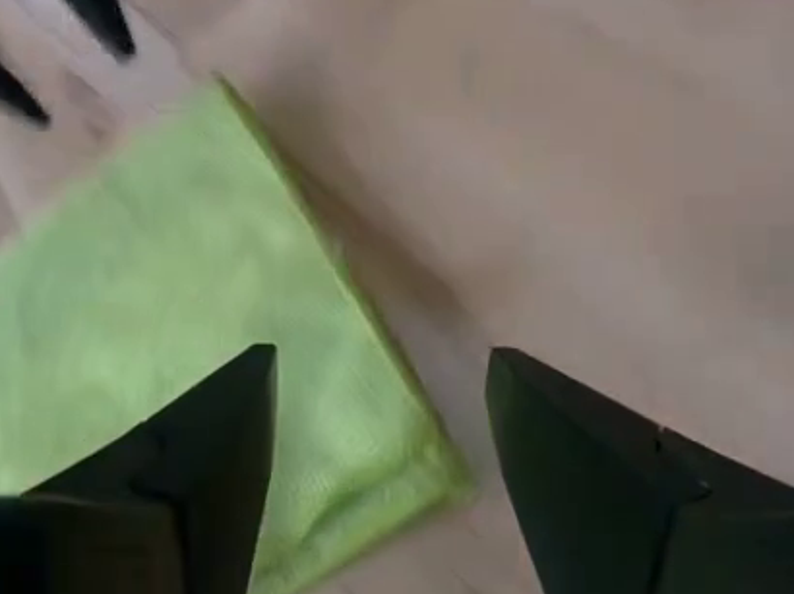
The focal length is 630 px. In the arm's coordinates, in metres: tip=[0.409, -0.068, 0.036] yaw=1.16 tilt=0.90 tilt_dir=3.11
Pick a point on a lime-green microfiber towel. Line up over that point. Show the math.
Lime-green microfiber towel: at (175, 269)
Going straight down, the gripper lands at: (457, 425)
Offset right in the picture ≈ -0.084 m
Offset up in the picture ≈ 0.054 m
Picture right, in the arm's axes = (cos(yaw), sin(yaw)) = (cos(1.16), sin(1.16)) = (0.399, 0.917)
Picture up, in the arm's axes = (-sin(yaw), cos(yaw)) = (-0.917, 0.399)
Move = offset right × picture right + offset up × picture up = -0.084 × (0.399, 0.917) + 0.054 × (-0.917, 0.399) = (-0.083, -0.055) m
Target = tip + move = (0.409, -0.068) + (-0.083, -0.055) = (0.326, -0.123) m
Length of the move = √((-0.083)² + (-0.055)²) = 0.100 m
Lined up before the move (within 0.02 m)? 0.100 ≥ 0.02, so no
